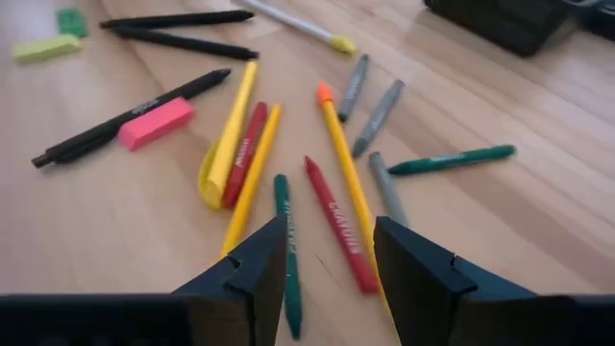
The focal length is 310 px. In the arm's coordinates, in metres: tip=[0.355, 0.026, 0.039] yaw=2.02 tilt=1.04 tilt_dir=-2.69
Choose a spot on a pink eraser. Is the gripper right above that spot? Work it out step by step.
Pink eraser: pixel (156, 122)
Spot straight below the gripper: (327, 285)
Error right in the image ≈ -0.112 m
Error up in the image ≈ 0.105 m
Image right, in the arm's axes = (cos(yaw), sin(yaw)) = (cos(2.02), sin(2.02)) = (-0.434, 0.901)
Image up, in the arm's axes = (-sin(yaw), cos(yaw)) = (-0.901, -0.434)
Move = error right * image right + error up * image up = -0.112 * (-0.434, 0.901) + 0.105 * (-0.901, -0.434) = (-0.046, -0.146) m
Goal = tip + move = (0.355, 0.026) + (-0.046, -0.146) = (0.309, -0.120) m
Length of the move = sqrt((-0.046)^2 + (-0.146)^2) = 0.153 m
Lined up (within 0.02 m)? 0.153 >= 0.02, so no
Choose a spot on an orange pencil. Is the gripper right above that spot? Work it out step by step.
Orange pencil: pixel (344, 168)
Spot straight below the gripper: (327, 285)
Error right in the image ≈ 0.013 m
Error up in the image ≈ 0.070 m
Image right, in the arm's axes = (cos(yaw), sin(yaw)) = (cos(2.02), sin(2.02)) = (-0.434, 0.901)
Image up, in the arm's axes = (-sin(yaw), cos(yaw)) = (-0.901, -0.434)
Move = error right * image right + error up * image up = 0.013 * (-0.434, 0.901) + 0.070 * (-0.901, -0.434) = (-0.069, -0.019) m
Goal = tip + move = (0.355, 0.026) + (-0.069, -0.019) = (0.286, 0.007) m
Length of the move = sqrt((-0.069)^2 + (-0.019)^2) = 0.072 m
Lined up (within 0.02 m)? 0.072 >= 0.02, so no
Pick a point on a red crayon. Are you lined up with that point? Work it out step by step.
Red crayon: pixel (337, 231)
Spot straight below the gripper: (327, 285)
Error right in the image ≈ 0.007 m
Error up in the image ≈ 0.028 m
Image right, in the arm's axes = (cos(yaw), sin(yaw)) = (cos(2.02), sin(2.02)) = (-0.434, 0.901)
Image up, in the arm's axes = (-sin(yaw), cos(yaw)) = (-0.901, -0.434)
Move = error right * image right + error up * image up = 0.007 * (-0.434, 0.901) + 0.028 * (-0.901, -0.434) = (-0.028, -0.006) m
Goal = tip + move = (0.355, 0.026) + (-0.028, -0.006) = (0.327, 0.020) m
Length of the move = sqrt((-0.028)^2 + (-0.006)^2) = 0.029 m
Lined up (within 0.02 m)? 0.029 >= 0.02, so no
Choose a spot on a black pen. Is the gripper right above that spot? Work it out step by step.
Black pen: pixel (130, 117)
Spot straight below the gripper: (327, 285)
Error right in the image ≈ -0.130 m
Error up in the image ≈ 0.109 m
Image right, in the arm's axes = (cos(yaw), sin(yaw)) = (cos(2.02), sin(2.02)) = (-0.434, 0.901)
Image up, in the arm's axes = (-sin(yaw), cos(yaw)) = (-0.901, -0.434)
Move = error right * image right + error up * image up = -0.130 * (-0.434, 0.901) + 0.109 * (-0.901, -0.434) = (-0.042, -0.164) m
Goal = tip + move = (0.355, 0.026) + (-0.042, -0.164) = (0.313, -0.138) m
Length of the move = sqrt((-0.042)^2 + (-0.164)^2) = 0.169 m
Lined up (within 0.02 m)? 0.169 >= 0.02, so no
